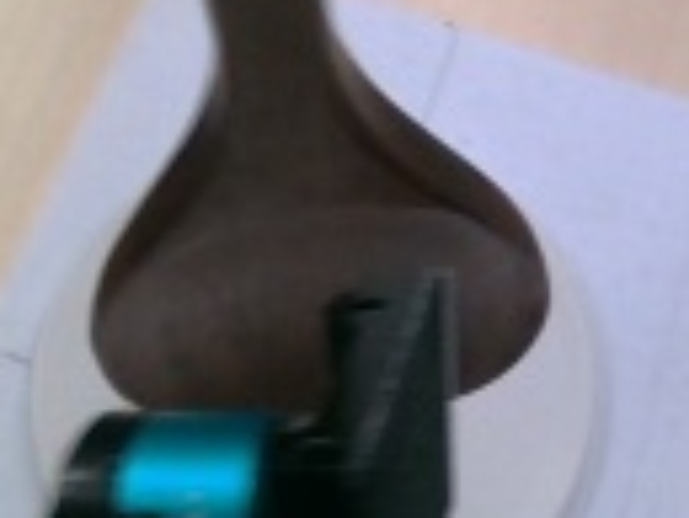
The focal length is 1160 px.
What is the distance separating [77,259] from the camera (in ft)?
1.539

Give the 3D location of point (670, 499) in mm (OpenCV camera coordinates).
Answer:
(126, 93, 431)

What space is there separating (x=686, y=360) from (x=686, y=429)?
29 millimetres

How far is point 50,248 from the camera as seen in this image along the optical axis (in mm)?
480

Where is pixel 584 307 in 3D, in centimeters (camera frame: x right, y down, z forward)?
(9.7, 1.9, 45.8)

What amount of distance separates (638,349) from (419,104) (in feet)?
0.459

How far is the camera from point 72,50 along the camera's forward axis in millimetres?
534

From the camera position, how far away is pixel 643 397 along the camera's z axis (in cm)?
44.6

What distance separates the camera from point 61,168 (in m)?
0.494

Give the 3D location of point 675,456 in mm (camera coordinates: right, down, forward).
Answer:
(130, 77, 437)

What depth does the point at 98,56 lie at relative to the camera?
532mm

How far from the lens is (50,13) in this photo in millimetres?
542

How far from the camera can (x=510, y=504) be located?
422mm

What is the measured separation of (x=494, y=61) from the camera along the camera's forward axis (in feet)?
1.660
